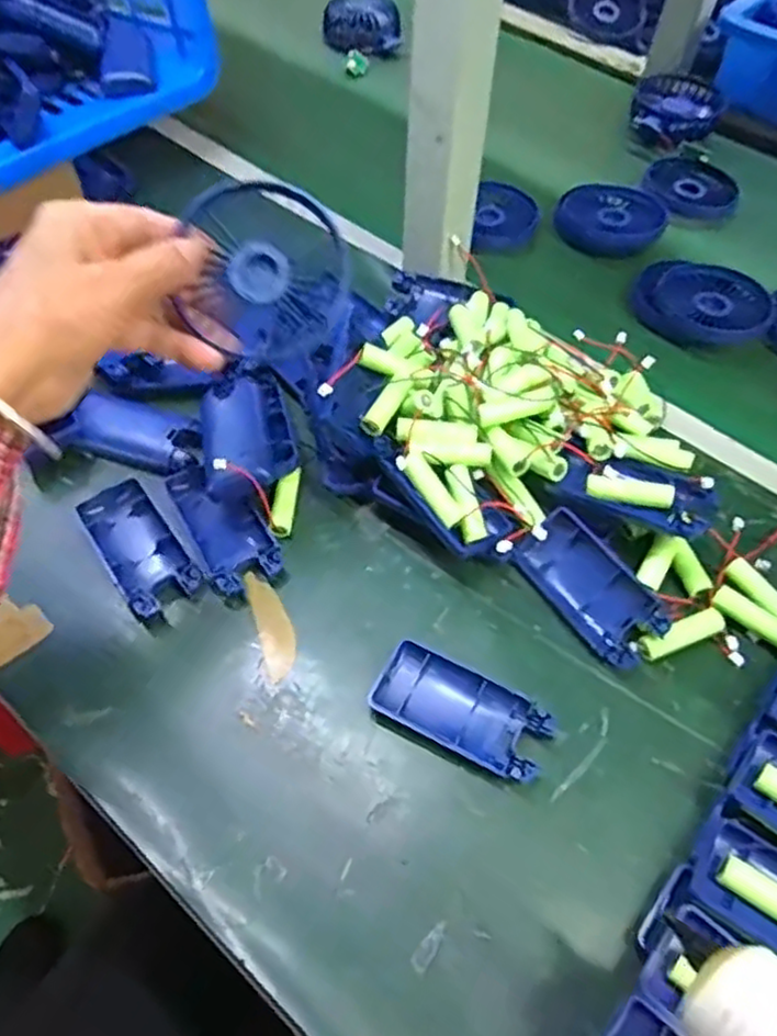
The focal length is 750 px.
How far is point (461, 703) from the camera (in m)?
0.40
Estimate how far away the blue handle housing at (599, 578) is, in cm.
43.9
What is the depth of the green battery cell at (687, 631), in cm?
42.7
